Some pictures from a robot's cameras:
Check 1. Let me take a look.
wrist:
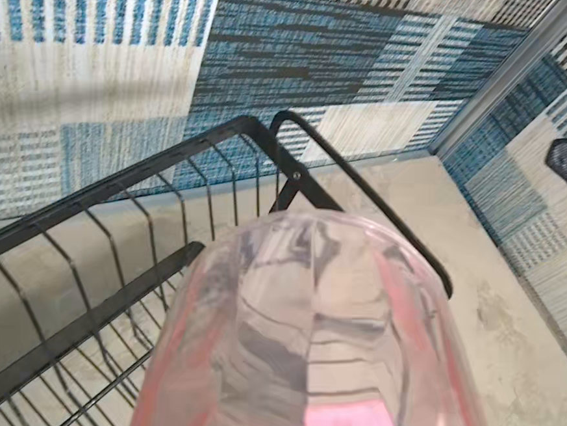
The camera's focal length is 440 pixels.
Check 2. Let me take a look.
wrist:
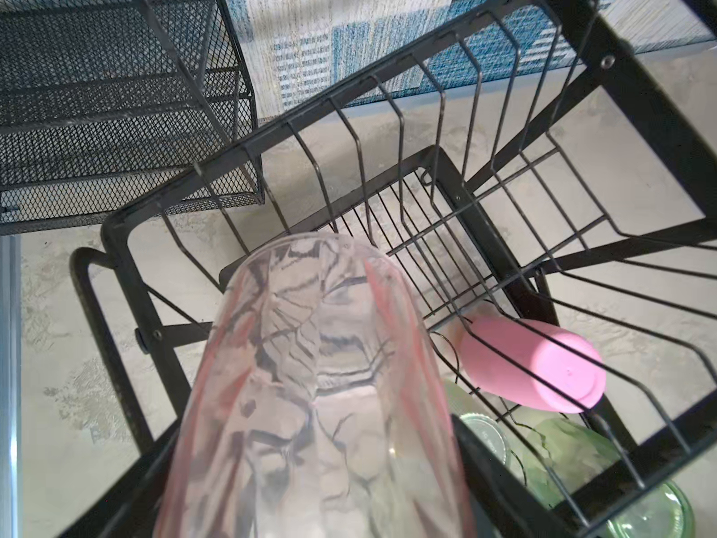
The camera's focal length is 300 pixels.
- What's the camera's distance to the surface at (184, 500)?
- Approximately 0.052 meters
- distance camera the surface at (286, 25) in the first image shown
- Approximately 0.472 meters
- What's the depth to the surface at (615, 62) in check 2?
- Approximately 0.172 meters
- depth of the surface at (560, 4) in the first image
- Approximately 0.670 meters
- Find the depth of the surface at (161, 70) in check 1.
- Approximately 0.443 meters
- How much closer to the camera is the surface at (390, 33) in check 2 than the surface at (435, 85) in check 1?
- 0.366 meters
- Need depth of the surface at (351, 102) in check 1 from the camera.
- Approximately 0.642 meters
